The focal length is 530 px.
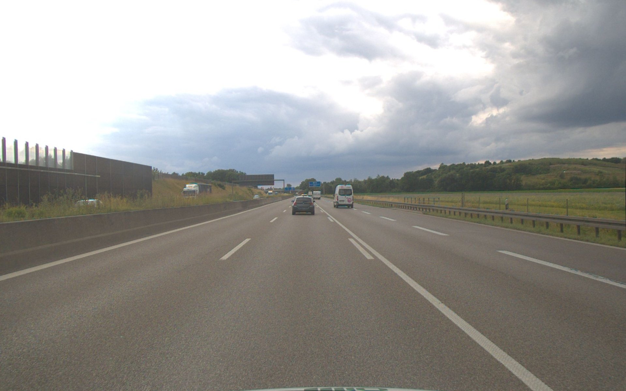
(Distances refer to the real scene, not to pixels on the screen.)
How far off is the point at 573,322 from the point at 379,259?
650 centimetres

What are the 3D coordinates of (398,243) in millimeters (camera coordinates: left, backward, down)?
(-2622, -17087, 1587)

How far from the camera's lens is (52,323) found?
645cm

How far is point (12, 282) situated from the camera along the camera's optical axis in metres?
9.46

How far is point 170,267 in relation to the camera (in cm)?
1134

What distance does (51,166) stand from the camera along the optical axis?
56803 millimetres

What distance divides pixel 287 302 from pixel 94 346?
2.89 meters

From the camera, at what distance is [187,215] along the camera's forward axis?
28323mm

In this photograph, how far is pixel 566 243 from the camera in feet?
55.7

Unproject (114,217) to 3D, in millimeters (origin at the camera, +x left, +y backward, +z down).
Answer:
(6819, -17639, 809)

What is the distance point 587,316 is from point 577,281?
3079 millimetres

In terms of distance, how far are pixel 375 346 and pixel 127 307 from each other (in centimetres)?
377

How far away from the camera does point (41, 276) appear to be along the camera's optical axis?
33.3 ft

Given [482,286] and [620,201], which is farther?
[620,201]

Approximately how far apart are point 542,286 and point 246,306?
5.08 metres

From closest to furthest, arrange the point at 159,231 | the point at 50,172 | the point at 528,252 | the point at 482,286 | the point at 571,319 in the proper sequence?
the point at 571,319, the point at 482,286, the point at 528,252, the point at 159,231, the point at 50,172

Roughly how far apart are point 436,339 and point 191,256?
881 cm

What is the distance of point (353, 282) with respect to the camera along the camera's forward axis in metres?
9.33

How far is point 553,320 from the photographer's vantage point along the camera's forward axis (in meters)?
6.54

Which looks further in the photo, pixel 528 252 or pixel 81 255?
pixel 528 252

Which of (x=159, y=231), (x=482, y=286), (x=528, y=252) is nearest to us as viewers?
(x=482, y=286)

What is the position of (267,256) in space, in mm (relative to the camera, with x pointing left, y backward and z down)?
(1275, -13383, 1552)

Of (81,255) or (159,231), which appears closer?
(81,255)
